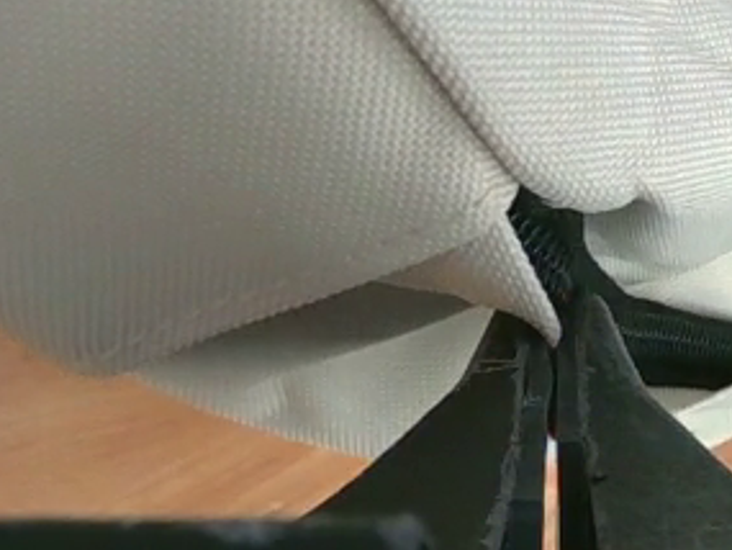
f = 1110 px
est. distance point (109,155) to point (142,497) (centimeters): 11.0
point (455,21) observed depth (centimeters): 10.0
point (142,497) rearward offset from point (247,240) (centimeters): 9.5
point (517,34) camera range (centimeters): 10.4
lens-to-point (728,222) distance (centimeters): 12.7
